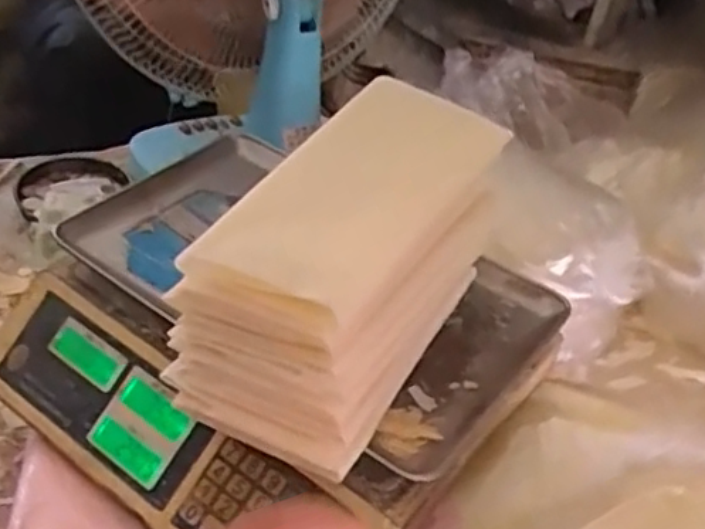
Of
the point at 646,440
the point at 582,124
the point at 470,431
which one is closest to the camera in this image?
the point at 470,431

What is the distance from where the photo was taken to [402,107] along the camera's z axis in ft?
2.007

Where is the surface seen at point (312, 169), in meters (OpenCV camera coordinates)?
(-0.027, -0.062, 0.552)

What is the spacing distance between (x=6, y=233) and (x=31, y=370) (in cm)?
33.4

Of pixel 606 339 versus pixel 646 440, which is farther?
pixel 606 339

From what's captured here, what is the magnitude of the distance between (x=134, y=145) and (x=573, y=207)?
579 millimetres

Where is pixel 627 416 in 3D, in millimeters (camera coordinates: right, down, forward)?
(227, 128, 727)

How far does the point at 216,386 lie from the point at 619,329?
17.87 inches

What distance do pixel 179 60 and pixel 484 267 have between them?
43.5 cm

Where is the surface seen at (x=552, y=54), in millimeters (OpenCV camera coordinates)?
(238, -254, 1066)

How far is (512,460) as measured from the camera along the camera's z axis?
2.181ft

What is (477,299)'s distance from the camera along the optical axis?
661 mm

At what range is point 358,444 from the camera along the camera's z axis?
49.2cm

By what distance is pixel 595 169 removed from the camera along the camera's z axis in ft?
2.892

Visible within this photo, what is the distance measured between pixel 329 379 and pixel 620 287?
1.211 ft

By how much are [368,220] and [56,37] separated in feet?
3.050

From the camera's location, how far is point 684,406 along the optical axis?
2.442ft

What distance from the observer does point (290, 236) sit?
0.490m

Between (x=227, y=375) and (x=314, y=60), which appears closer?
(x=227, y=375)

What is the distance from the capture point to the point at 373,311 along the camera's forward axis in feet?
1.593

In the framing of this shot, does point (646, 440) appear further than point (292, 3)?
No

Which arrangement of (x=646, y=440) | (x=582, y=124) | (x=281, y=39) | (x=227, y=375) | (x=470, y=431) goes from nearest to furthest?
(x=227, y=375) → (x=470, y=431) → (x=646, y=440) → (x=281, y=39) → (x=582, y=124)

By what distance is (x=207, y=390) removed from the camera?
1.660 ft
